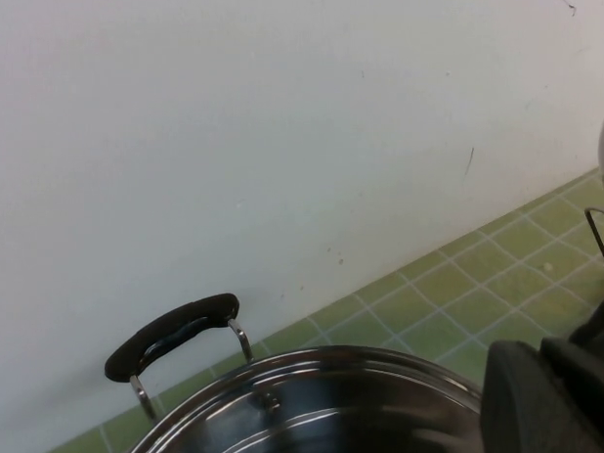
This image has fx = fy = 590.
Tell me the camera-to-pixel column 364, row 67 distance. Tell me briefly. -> Along the camera's viewing axis, pixel column 364, row 67 is 42.5 centimetres out.
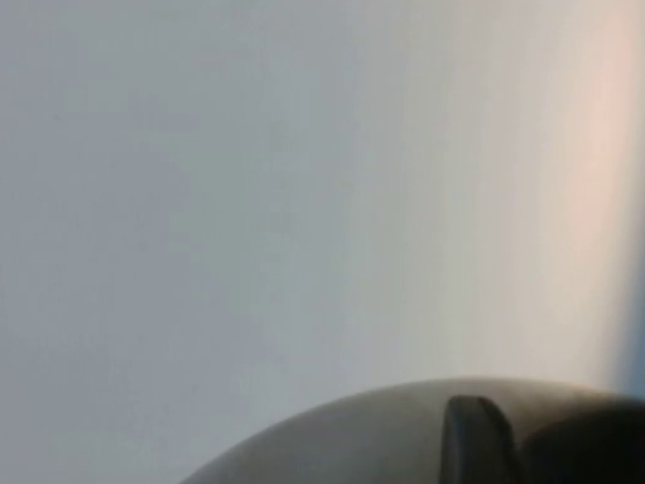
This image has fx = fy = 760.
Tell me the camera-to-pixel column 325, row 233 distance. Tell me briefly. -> Along the camera's viewing axis, pixel column 325, row 233 is 51.2 centimetres out.
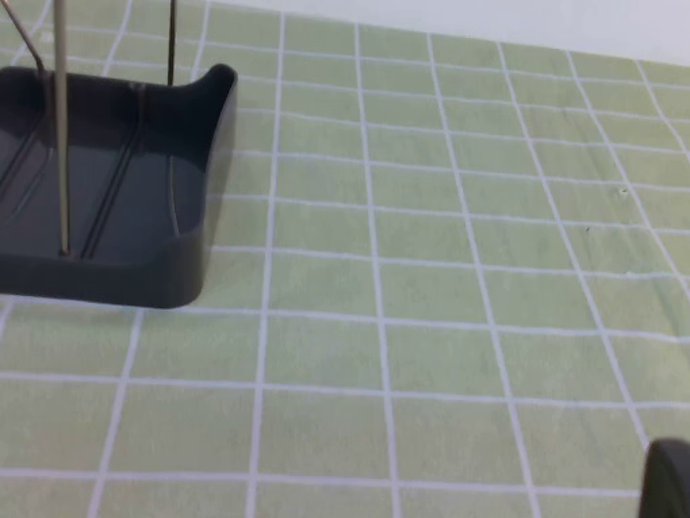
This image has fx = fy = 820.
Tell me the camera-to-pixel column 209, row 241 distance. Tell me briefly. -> Along the camera's viewing axis, pixel column 209, row 241 is 38.4 centimetres out.
